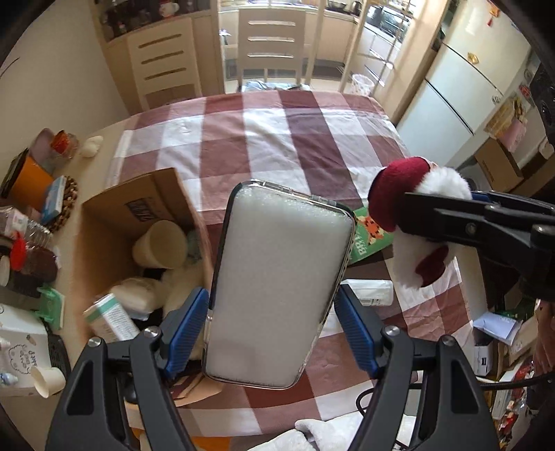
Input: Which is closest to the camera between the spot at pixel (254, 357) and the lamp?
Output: Lamp not visible
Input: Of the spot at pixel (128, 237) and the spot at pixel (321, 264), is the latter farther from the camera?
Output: No
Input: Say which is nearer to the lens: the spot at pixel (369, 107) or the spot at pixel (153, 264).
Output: The spot at pixel (153, 264)
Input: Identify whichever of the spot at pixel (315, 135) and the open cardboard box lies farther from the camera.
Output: The spot at pixel (315, 135)
